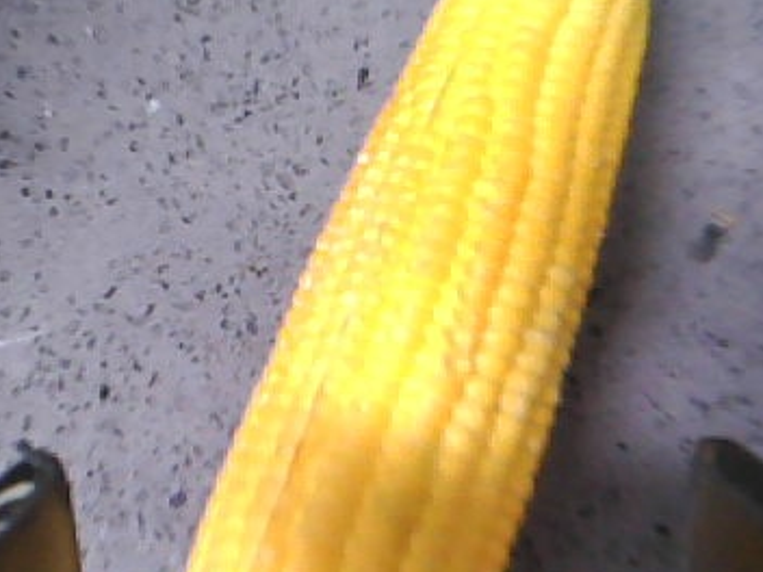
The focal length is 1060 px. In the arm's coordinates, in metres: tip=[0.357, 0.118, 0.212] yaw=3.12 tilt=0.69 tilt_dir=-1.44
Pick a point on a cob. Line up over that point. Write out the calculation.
Cob: pixel (430, 365)
Where the gripper would land: (419, 538)
Offset right in the image ≈ 0.003 m
Offset up in the image ≈ 0.027 m
Image right, in the arm's axes = (cos(yaw), sin(yaw)) = (cos(3.12), sin(3.12)) = (-1.000, 0.022)
Image up, in the arm's axes = (-sin(yaw), cos(yaw)) = (-0.022, -1.000)
Move = offset right * image right + offset up * image up = 0.003 * (-1.000, 0.022) + 0.027 * (-0.022, -1.000) = (-0.004, -0.027) m
Goal = tip + move = (0.357, 0.118) + (-0.004, -0.027) = (0.353, 0.091) m
Length of the move = sqrt((-0.004)^2 + (-0.027)^2) = 0.027 m
Lined up before the move (within 0.02 m)? 0.027 >= 0.02, so no
